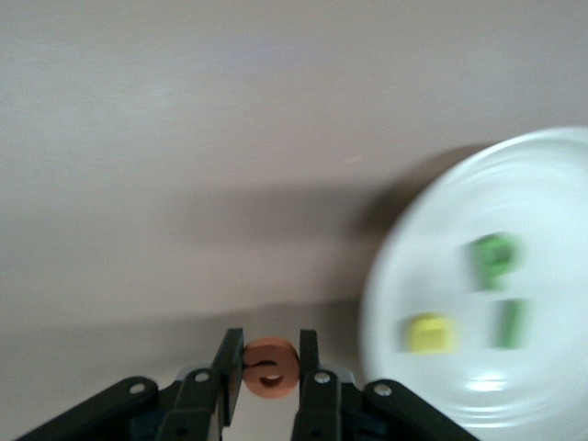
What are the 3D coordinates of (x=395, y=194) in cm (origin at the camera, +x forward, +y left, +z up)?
(19.9, -5.5, 1.6)

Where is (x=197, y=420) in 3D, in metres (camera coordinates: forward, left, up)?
(0.090, 0.025, -0.051)

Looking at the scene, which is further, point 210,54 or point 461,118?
point 461,118

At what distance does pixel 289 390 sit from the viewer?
0.151 meters

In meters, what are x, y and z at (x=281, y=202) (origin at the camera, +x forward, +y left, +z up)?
(0.193, 0.008, 0.011)

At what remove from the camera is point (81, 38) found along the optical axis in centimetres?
16.9

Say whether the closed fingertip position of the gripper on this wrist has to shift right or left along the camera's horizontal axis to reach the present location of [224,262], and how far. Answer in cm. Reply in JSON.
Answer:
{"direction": "left", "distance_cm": 2.9}

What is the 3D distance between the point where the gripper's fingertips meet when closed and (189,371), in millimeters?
43

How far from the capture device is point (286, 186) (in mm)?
192

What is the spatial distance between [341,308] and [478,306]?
0.085 metres

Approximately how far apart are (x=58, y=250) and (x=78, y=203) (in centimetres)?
2.7

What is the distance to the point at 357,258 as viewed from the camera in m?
0.203

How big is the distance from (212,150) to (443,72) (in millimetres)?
131

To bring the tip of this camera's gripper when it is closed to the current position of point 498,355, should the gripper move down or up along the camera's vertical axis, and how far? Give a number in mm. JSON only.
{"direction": "down", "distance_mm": 24}

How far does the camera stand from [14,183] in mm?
176

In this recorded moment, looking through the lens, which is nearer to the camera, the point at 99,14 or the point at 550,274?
the point at 99,14

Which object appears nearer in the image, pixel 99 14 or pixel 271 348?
pixel 271 348

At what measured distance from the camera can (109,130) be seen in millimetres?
177

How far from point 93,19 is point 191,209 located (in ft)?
0.332

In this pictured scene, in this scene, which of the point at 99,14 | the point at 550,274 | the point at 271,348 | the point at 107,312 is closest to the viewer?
the point at 271,348

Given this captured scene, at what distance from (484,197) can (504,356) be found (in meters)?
0.106

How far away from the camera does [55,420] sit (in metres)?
0.096

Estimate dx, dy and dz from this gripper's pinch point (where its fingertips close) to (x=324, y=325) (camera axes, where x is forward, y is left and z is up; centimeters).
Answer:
(4.4, -2.7, -0.1)

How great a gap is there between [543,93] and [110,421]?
0.252m

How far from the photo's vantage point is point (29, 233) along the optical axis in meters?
0.181

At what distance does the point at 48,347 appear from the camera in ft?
0.629

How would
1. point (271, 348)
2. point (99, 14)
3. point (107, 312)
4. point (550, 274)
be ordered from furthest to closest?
point (550, 274) → point (107, 312) → point (99, 14) → point (271, 348)
